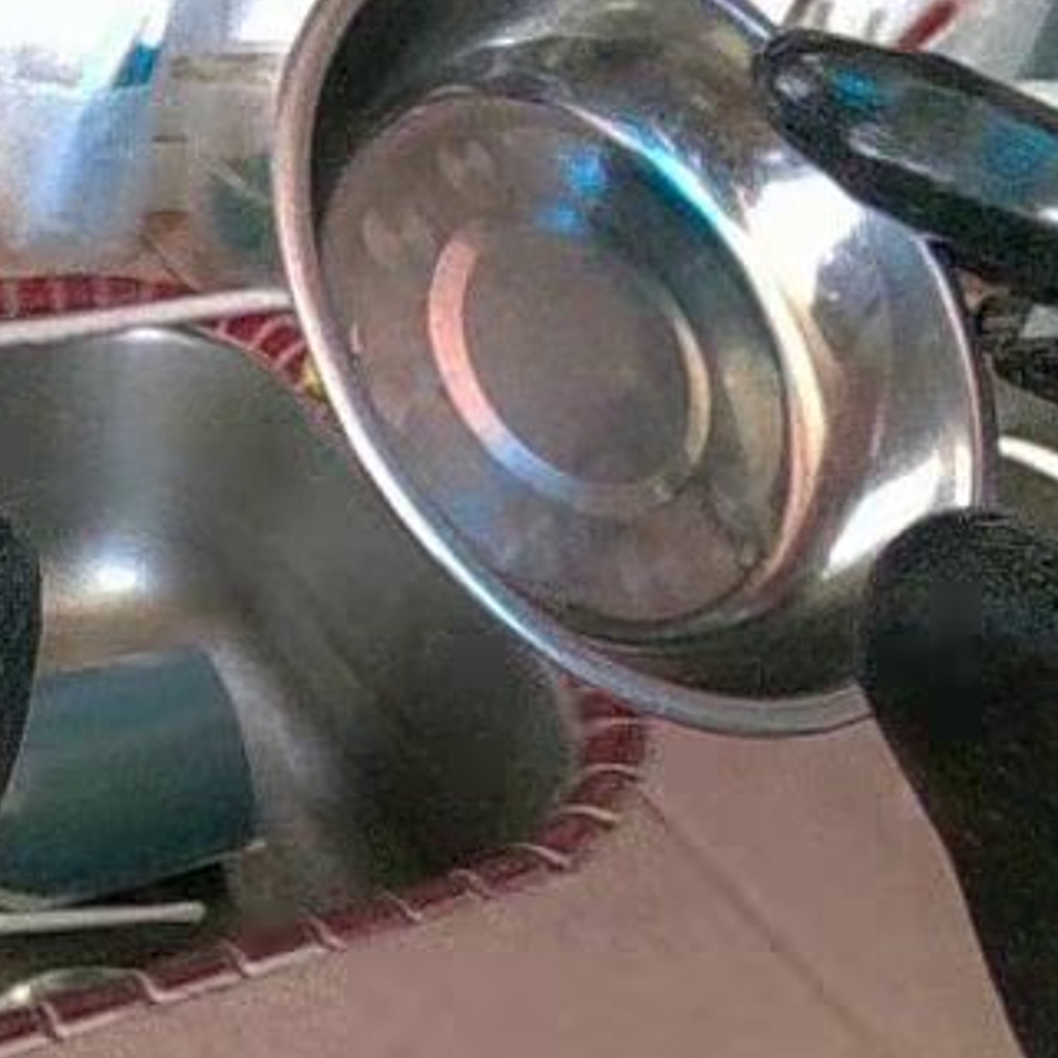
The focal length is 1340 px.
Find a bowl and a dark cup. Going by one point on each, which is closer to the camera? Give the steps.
Bowl: at (610, 312), depth ≈ 24.3 cm
Dark cup: at (104, 772), depth ≈ 44.2 cm
Depths: 24.3 < 44.2
Answer: bowl
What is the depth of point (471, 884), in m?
0.298
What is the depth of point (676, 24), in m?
0.240
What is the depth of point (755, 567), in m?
0.231
